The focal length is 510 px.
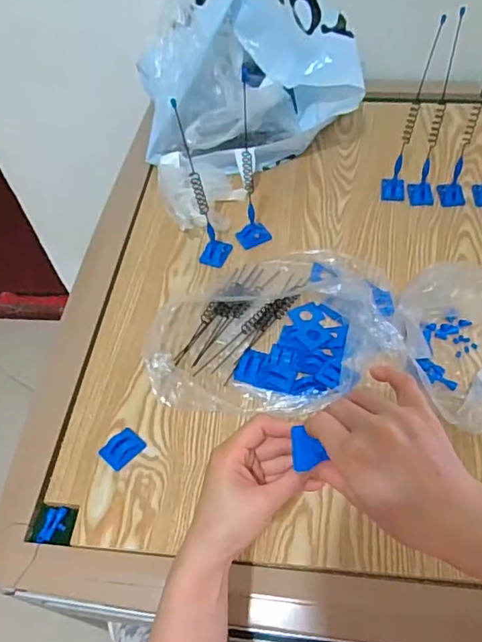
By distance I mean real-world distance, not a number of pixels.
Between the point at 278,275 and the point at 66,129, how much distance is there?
2.683 feet

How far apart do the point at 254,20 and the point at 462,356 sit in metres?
0.570

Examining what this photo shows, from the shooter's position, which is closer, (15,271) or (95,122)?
(95,122)

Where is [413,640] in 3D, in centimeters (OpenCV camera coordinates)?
(24.4, 45.0, 63.2)

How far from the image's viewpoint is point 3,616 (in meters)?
1.120

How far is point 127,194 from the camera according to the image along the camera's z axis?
0.870 metres

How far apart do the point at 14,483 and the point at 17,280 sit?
1522mm

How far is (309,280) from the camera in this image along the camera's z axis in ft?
2.295

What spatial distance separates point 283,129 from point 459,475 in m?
0.695

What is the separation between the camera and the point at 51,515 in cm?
53.5

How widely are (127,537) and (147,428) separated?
0.415 feet

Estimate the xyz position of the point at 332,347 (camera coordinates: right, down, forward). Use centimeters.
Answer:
(11.3, 3.6, 61.8)

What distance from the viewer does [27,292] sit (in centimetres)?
191.8

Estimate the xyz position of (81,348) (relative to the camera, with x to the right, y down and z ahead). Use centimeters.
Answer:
(-20.5, 4.1, 67.4)

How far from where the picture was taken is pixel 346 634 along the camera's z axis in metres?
0.676

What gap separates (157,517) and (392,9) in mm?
1153

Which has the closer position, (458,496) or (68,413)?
(458,496)

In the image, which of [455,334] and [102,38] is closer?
[455,334]

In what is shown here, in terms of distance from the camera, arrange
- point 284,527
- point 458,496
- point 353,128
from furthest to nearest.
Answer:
point 353,128 > point 284,527 > point 458,496

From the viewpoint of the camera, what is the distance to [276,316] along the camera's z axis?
66.6cm

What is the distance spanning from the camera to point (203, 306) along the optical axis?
686mm

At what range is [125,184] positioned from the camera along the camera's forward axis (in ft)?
2.938

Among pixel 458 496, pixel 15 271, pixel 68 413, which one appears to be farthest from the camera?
pixel 15 271
